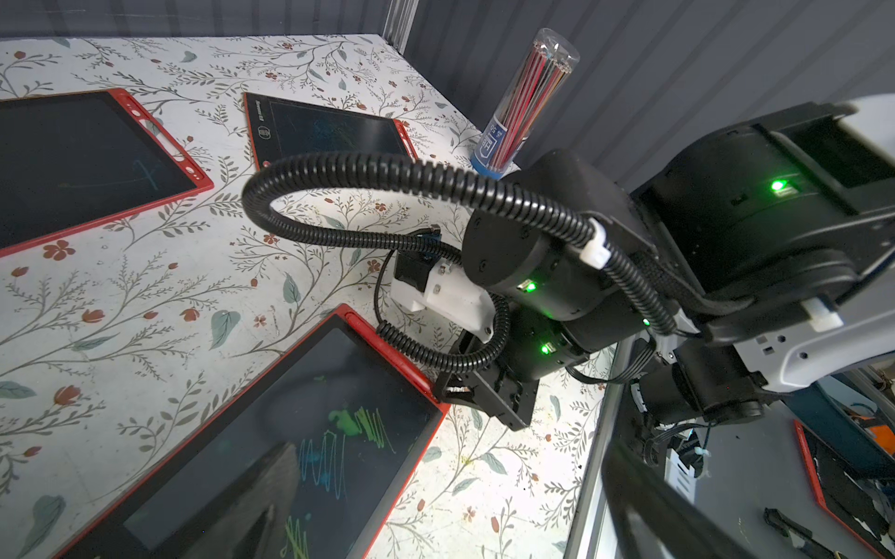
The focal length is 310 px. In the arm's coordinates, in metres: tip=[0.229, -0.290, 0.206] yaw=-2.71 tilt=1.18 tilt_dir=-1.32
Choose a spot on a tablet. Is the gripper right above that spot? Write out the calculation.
Tablet: pixel (94, 164)
Going straight down, the gripper lands at: (343, 508)
Error right in the image ≈ -0.263 m
Error up in the image ≈ 0.226 m
Image right, in the arm's axes = (cos(yaw), sin(yaw)) = (cos(-2.71), sin(-2.71)) = (-0.908, -0.418)
Image up, in the arm's axes = (-sin(yaw), cos(yaw)) = (0.418, -0.908)
Move = error right · image right + error up · image up = -0.263 · (-0.908, -0.418) + 0.226 · (0.418, -0.908) = (0.333, -0.095) m
Target = tip + move = (0.229, -0.290) + (0.333, -0.095) = (0.562, -0.385) m
Distance to move = √(0.333² + (-0.095)²) = 0.346 m
Lined up (within 0.02 m)? 0.346 ≥ 0.02, so no
